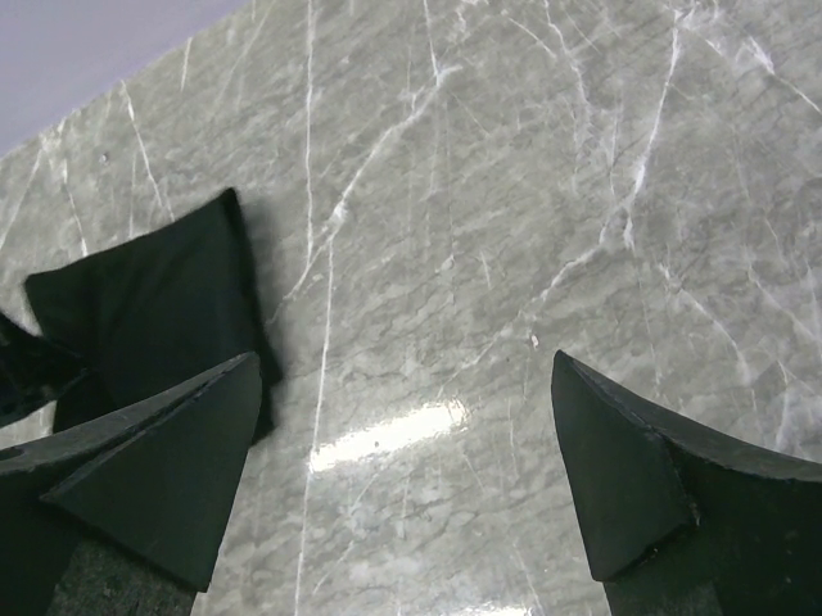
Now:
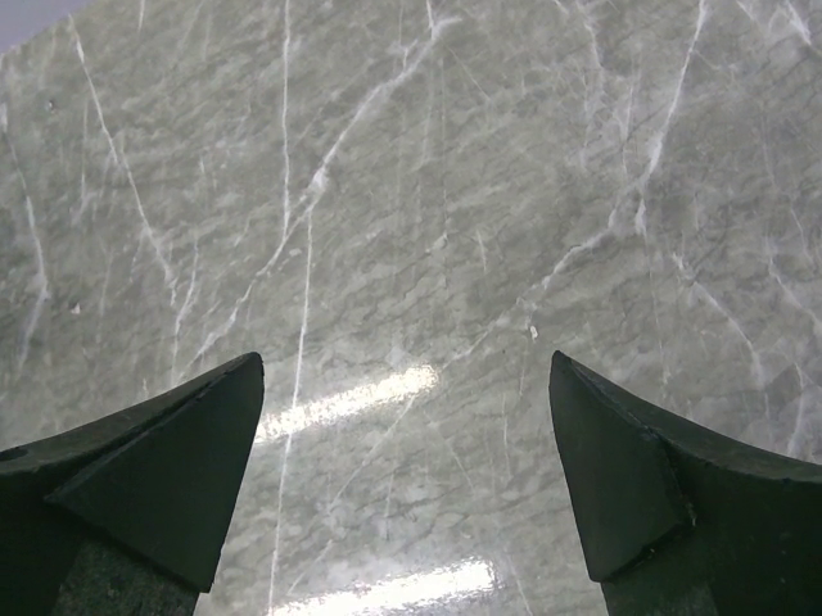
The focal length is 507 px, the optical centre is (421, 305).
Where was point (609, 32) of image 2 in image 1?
[593, 72]
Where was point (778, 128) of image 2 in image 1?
[750, 149]
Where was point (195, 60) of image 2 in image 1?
[230, 114]
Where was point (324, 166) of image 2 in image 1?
[343, 200]
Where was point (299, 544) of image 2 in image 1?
[323, 546]
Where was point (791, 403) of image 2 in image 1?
[777, 397]
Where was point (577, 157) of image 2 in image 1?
[569, 182]
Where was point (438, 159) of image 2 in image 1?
[444, 190]
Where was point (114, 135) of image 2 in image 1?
[159, 181]
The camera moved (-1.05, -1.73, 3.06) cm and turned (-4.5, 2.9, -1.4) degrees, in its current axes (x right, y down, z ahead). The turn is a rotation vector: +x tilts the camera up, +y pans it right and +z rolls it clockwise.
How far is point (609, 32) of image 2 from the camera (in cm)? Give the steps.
Same point in image 1: (593, 72)
Lens distortion: small
With the camera's turn undone = (593, 72) rotated by (4.5, -2.9, 1.4) degrees = (577, 30)
Disparity in x = 577 - 609 = -32 px
Pixels from centre = 577 - 421 = 156 px
Depth = (focal length × move right - pixels from centre × move ahead) / disparity = (507 × (-1.05) - 156 × 3.06) / (-32) = (-532.35 - 477.36) / (-32) = -1009.71 / (-32) = 31.6 cm
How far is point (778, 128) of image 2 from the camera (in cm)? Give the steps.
Same point in image 1: (750, 149)
Lens distortion: small
With the camera's turn undone = (750, 149) rotated by (4.5, -2.9, 1.4) degrees = (727, 118)
Disparity in x = 727 - 778 = -51 px
Pixels from centre = 727 - 421 = 306 px
Depth = (focal length × move right - pixels from centre × move ahead) / disparity = (507 × (-1.05) - 306 × 3.06) / (-51) = (-532.35 - 936.36) / (-51) = -1468.71 / (-51) = 28.8 cm
